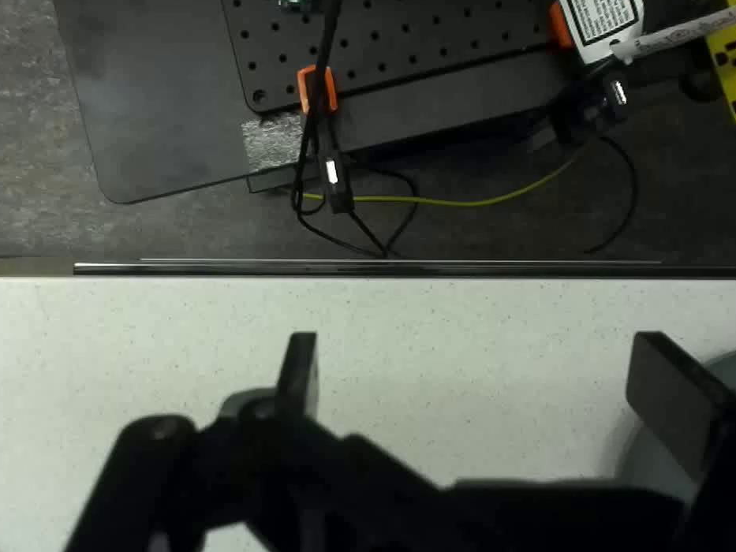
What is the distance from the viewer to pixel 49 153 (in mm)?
1288

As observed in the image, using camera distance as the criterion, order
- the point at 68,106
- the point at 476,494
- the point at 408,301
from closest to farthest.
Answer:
1. the point at 476,494
2. the point at 408,301
3. the point at 68,106

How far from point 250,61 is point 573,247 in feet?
3.367

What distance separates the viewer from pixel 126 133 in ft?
1.576

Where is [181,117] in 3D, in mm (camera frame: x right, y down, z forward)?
(-156, -132, 480)

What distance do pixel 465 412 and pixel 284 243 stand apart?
910 mm

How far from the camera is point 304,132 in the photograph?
450 mm

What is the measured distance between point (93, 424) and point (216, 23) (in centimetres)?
34.1

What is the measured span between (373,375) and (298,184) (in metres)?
0.180

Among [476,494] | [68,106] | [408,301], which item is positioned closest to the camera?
[476,494]

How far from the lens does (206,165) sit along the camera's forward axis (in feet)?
1.588

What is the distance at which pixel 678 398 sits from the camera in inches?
5.33

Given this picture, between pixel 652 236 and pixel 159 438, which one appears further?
pixel 652 236

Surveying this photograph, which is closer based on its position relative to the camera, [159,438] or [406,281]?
[159,438]

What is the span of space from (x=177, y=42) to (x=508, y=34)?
0.885ft

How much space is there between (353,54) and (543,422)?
1.083ft

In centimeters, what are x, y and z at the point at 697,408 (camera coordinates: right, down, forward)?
(7.3, 2.9, 12.9)

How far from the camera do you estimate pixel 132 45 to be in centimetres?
47.6

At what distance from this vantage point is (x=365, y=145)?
48.4 centimetres

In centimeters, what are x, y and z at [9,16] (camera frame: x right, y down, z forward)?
(-79.0, -57.2, 126.5)

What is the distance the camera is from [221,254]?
4.302ft

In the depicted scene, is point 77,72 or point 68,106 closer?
point 77,72

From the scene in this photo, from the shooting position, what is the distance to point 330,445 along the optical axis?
0.320 ft
